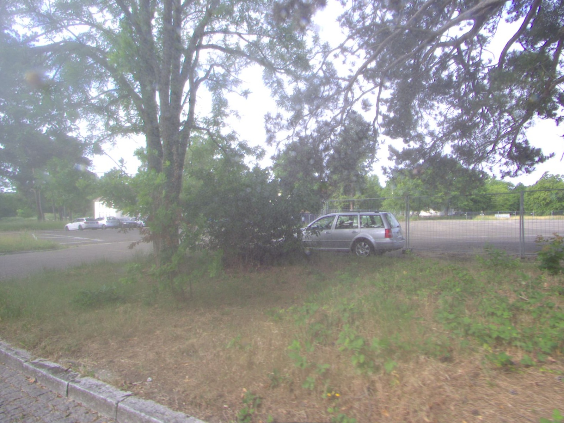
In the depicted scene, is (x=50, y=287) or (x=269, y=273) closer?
(x=50, y=287)

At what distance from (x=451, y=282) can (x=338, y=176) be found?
466 cm

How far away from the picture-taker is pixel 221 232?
304 inches

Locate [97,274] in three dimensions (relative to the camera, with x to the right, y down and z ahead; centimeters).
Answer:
(-400, 132, 767)

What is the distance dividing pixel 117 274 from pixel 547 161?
1248 cm

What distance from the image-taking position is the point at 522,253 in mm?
11674

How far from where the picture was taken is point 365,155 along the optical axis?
8.38m

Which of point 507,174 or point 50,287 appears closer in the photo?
point 50,287

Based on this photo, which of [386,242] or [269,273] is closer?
[269,273]

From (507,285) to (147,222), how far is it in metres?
5.67

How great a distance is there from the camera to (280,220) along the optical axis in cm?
779

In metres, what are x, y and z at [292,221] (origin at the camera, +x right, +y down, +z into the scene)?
(0.25, 0.25, 8.46)

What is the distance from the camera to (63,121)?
4635 millimetres

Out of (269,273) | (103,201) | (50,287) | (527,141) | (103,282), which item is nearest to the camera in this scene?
(103,201)

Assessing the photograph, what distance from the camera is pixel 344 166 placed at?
917cm

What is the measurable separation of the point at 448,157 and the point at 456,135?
84cm

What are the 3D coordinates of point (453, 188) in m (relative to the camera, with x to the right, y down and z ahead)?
(5.46, -0.72, 10.82)

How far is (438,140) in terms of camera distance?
11.6 meters

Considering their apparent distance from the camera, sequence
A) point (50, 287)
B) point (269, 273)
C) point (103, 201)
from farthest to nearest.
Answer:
point (269, 273), point (50, 287), point (103, 201)

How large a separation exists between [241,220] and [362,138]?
3.40 metres

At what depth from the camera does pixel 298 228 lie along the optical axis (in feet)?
27.7

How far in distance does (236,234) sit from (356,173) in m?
3.95

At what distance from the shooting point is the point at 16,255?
14267 millimetres
